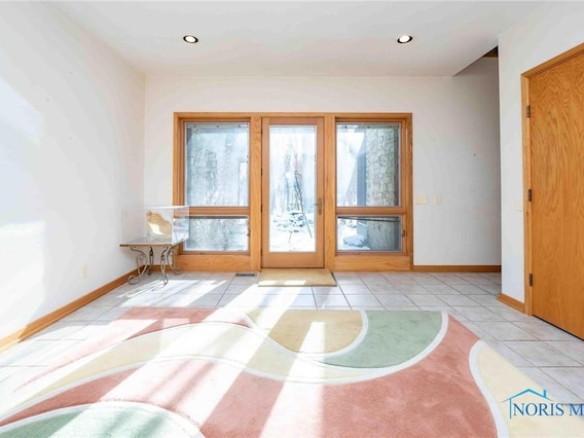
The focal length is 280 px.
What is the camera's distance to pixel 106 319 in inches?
90.6

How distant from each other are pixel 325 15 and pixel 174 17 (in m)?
1.38

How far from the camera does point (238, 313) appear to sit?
95.7 inches

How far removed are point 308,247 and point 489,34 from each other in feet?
10.2

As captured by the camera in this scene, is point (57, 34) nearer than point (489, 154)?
Yes

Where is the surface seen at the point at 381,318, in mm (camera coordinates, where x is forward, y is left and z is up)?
(2343, -747, -826)

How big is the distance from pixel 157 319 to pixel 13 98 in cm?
191

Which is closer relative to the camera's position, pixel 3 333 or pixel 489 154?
pixel 3 333

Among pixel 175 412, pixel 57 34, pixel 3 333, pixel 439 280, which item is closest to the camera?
pixel 175 412

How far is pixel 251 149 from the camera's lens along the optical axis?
12.9ft

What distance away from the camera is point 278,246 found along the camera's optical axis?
13.3ft

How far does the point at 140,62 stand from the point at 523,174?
14.1 feet

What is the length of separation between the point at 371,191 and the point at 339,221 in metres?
0.63

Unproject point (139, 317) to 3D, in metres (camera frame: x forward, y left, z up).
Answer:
(2.32, 1.27, -0.82)

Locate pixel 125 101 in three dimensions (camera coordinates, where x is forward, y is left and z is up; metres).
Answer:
(3.37, 2.01, 1.42)

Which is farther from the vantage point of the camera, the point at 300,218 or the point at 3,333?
the point at 300,218

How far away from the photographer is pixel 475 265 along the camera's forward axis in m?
3.91

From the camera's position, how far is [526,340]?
201cm

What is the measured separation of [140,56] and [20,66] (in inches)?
58.6

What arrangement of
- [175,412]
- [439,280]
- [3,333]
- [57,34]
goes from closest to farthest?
[175,412] < [3,333] < [57,34] < [439,280]

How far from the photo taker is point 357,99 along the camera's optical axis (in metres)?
3.91

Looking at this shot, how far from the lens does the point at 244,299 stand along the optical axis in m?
2.79

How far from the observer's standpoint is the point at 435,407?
131 cm
